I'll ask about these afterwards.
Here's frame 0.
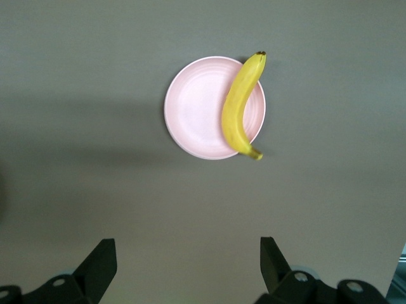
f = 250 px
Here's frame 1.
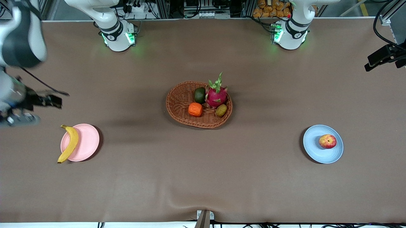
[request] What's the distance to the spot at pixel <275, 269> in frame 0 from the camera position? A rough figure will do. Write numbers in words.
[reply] eleven centimetres
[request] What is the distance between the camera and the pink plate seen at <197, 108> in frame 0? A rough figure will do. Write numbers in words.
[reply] forty-eight centimetres
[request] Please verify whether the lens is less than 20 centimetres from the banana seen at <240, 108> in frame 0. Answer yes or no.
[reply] no
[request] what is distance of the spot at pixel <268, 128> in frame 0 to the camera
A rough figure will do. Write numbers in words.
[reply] fifty-two centimetres
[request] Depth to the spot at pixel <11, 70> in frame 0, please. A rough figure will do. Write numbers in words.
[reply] forty-three centimetres
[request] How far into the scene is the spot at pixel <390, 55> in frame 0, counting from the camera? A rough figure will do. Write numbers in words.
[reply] fifty-one centimetres
